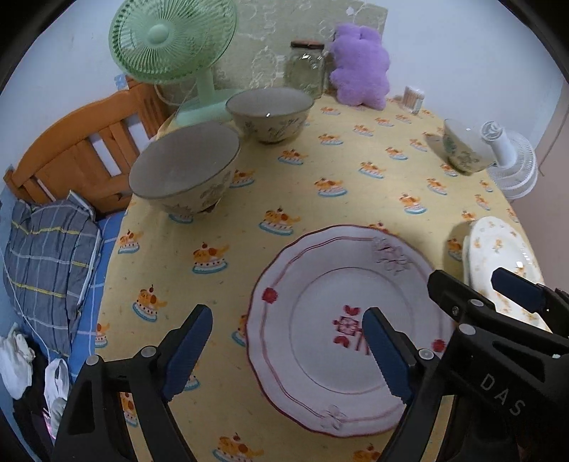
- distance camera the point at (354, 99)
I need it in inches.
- 14.8 inches
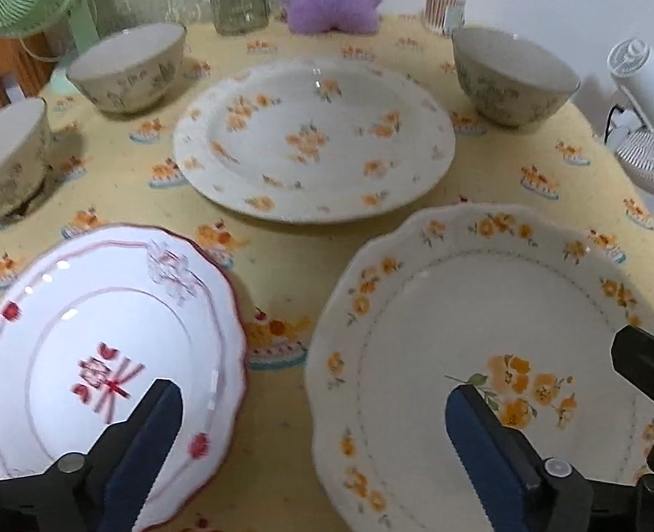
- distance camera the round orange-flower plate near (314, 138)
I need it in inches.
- 11.5 inches
